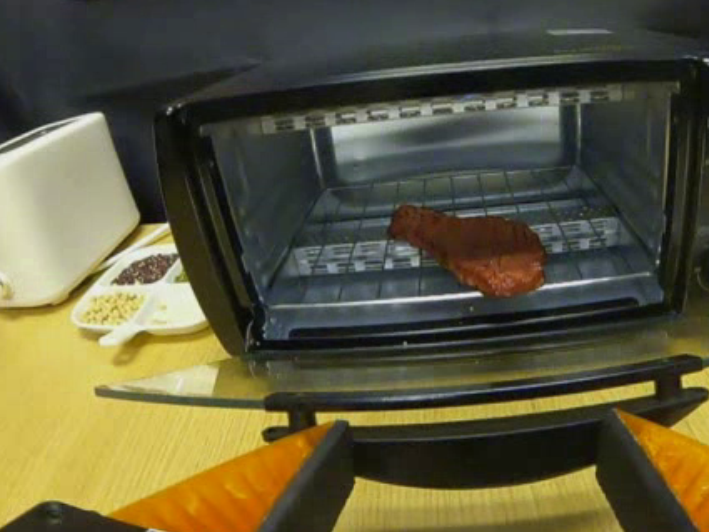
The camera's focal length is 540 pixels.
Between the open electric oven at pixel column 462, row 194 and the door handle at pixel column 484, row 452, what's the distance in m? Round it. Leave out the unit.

0.33

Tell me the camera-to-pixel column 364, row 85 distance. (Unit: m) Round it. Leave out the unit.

0.22

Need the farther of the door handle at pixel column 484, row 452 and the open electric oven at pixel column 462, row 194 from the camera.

open electric oven

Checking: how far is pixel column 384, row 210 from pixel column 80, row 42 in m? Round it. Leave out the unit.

0.49

